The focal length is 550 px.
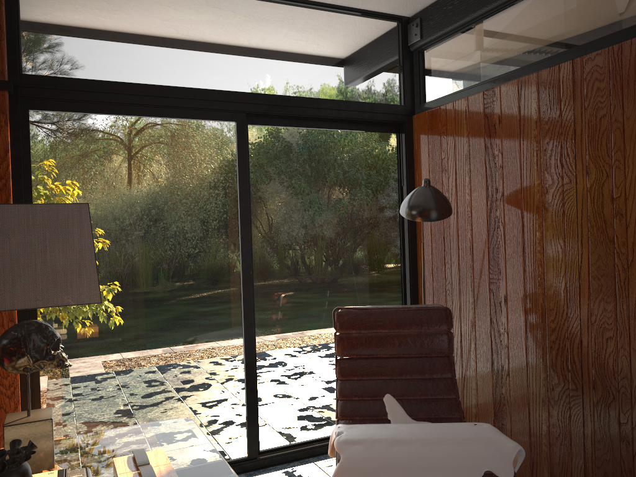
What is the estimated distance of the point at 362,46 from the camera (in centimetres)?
328

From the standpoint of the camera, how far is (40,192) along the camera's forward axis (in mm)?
2533

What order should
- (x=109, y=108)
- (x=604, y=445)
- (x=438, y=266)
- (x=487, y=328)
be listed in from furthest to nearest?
(x=438, y=266) → (x=487, y=328) → (x=109, y=108) → (x=604, y=445)

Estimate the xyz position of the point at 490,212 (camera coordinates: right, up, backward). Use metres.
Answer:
(0.89, 0.14, -2.84)

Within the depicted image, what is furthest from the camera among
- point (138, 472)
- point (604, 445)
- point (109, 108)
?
point (109, 108)

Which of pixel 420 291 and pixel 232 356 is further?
pixel 420 291

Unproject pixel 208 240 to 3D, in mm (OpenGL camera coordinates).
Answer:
(-572, -8, -2872)

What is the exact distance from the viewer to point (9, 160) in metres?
2.41

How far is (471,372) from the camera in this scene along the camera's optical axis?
302 centimetres

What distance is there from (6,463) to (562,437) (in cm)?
224

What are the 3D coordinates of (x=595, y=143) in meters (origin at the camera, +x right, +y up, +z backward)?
(1.15, 0.39, -2.28)

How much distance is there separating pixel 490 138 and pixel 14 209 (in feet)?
7.27

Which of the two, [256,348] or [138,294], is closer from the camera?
[138,294]

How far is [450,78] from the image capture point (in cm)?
313

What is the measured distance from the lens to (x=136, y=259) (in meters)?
2.71

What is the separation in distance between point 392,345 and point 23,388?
5.61 ft

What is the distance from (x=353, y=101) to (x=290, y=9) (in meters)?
0.61

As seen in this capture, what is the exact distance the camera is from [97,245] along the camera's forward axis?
264 cm

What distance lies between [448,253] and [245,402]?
140cm

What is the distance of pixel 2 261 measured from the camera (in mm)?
1406

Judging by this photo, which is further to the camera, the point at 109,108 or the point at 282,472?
the point at 282,472

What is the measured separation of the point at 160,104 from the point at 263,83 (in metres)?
0.58

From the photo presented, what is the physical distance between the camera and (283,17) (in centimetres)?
306
